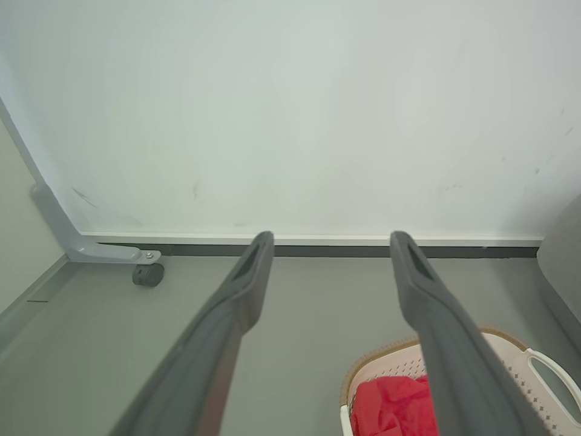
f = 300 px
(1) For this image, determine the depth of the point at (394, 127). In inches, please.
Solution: 21.9 inches.
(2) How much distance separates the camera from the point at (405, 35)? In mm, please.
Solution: 472 millimetres.
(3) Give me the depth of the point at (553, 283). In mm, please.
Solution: 496 millimetres.
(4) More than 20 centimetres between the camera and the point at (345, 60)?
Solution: Yes.
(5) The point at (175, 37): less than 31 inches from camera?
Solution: Yes.
